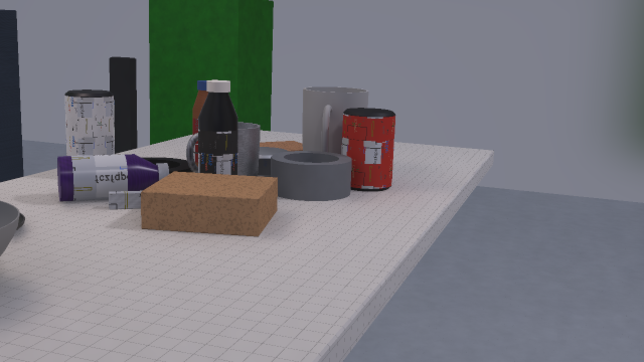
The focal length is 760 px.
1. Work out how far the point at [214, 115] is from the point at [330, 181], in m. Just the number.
0.173
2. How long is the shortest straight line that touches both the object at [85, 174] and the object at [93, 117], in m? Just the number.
0.083
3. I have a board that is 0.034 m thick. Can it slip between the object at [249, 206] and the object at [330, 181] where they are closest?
yes
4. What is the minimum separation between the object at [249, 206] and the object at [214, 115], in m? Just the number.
0.030
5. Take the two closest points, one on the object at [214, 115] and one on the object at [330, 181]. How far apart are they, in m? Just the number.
0.051
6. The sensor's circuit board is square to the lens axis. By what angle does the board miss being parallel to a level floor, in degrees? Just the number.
78
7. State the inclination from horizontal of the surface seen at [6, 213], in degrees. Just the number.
74
